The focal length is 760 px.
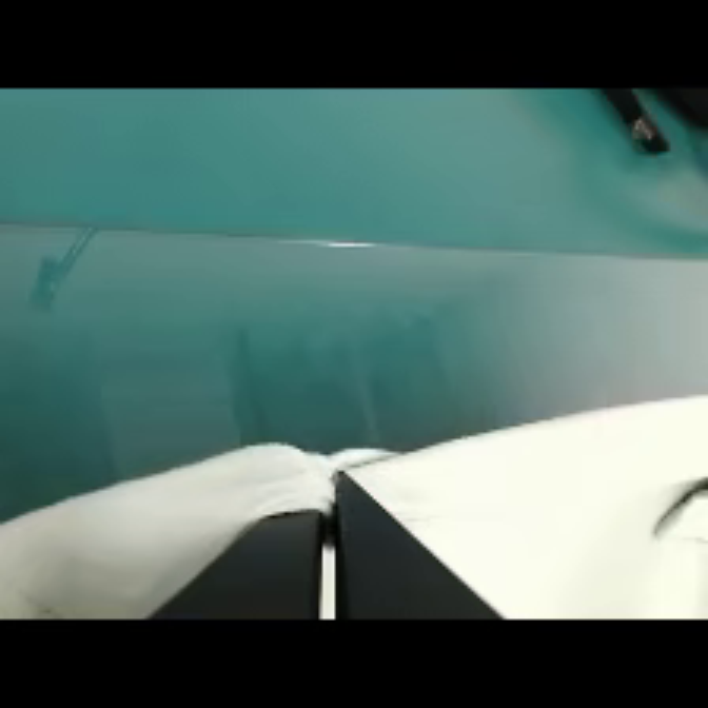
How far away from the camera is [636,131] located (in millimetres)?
638
